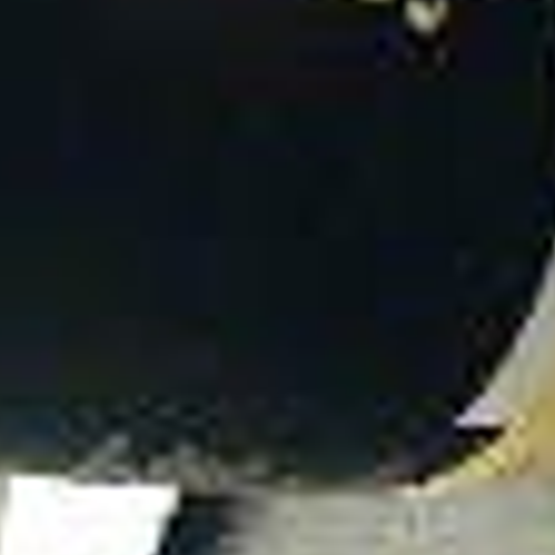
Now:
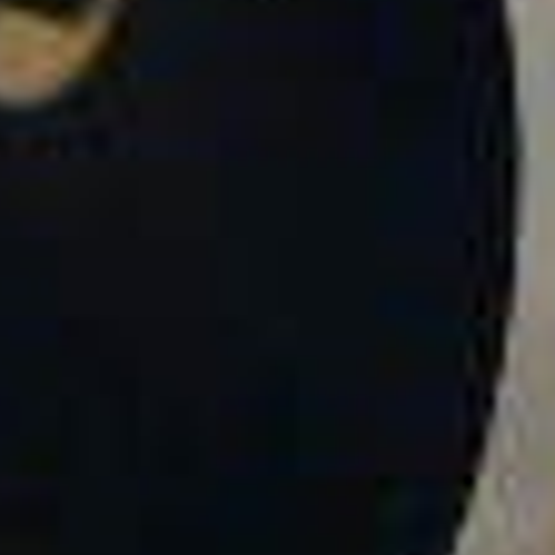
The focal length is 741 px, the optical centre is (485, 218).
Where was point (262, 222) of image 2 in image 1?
[476, 79]
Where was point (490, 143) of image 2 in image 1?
out of view
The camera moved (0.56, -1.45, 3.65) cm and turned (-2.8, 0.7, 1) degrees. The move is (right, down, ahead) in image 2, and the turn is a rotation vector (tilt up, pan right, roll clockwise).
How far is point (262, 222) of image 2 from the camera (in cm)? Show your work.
In image 1: (476, 79)
Lens distortion: small
With the camera's turn undone = (476, 79) rotated by (2.8, -0.7, -1) degrees = (464, 41)
Parallax in x = 464 − 262 = 202 px
Pixels from centre = 464 − 485 = -21 px
Depth = (focal length × move right − pixels from centre × move ahead) ÷ parallax = (741 × 0.56 − (-21) × 3.65) ÷ 202 = (414.96 − (-76.65)) ÷ 202 = 491.61 ÷ 202 = 2.4 cm
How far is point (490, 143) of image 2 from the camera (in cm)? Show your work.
In image 1: out of view, so can't triangulate
Estimated depth ≈ 3.2 cm
